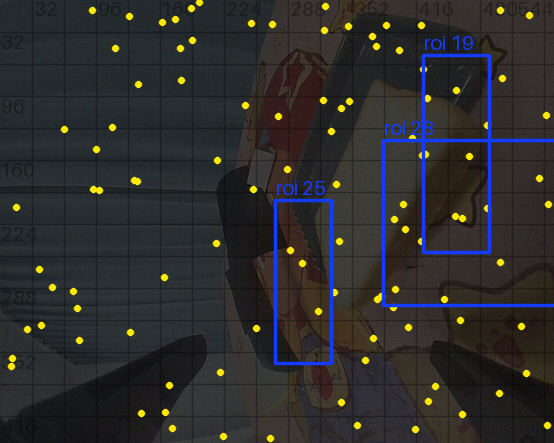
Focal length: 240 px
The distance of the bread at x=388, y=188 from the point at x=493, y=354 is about 7.8 cm.
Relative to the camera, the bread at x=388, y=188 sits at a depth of 7.7 cm.
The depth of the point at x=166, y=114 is 92.0 cm.
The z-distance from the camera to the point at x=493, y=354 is 6.0 cm.
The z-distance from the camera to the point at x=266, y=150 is 31.2 cm.
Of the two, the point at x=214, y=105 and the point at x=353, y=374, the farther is the point at x=214, y=105.
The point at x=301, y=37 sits 23.0 cm from the camera.
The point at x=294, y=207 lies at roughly 20.2 cm from the camera.
